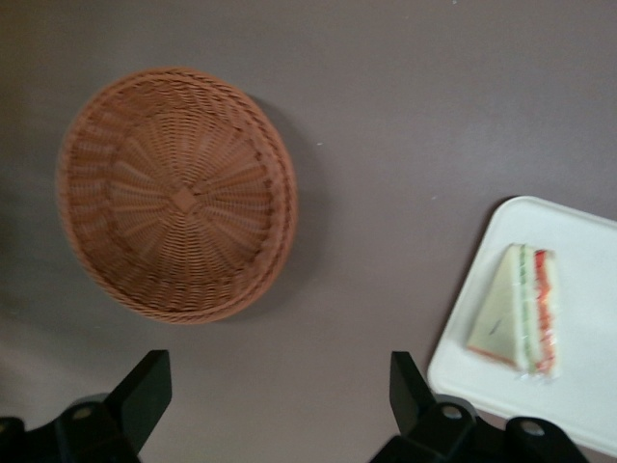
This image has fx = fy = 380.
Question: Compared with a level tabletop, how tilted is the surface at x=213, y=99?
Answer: around 61°

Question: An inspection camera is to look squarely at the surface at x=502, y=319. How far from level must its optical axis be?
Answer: around 82°

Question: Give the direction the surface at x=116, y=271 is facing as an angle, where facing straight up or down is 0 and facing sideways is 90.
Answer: around 60°

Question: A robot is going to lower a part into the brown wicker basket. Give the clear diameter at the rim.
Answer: around 272 mm

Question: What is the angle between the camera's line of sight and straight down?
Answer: around 13°

